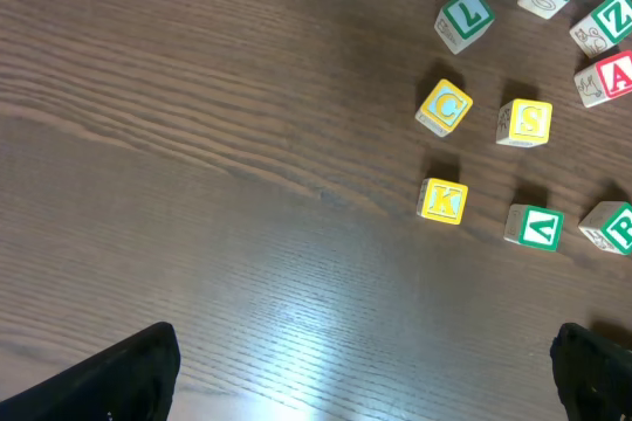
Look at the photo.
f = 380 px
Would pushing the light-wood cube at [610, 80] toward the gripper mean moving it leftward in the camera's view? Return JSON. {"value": "yes"}
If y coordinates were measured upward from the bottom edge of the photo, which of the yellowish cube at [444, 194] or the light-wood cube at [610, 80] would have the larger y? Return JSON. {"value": "the light-wood cube"}
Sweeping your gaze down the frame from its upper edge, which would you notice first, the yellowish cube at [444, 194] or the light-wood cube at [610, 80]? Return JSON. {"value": "the light-wood cube"}
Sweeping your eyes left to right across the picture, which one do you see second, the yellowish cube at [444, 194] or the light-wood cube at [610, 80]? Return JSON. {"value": "the light-wood cube"}
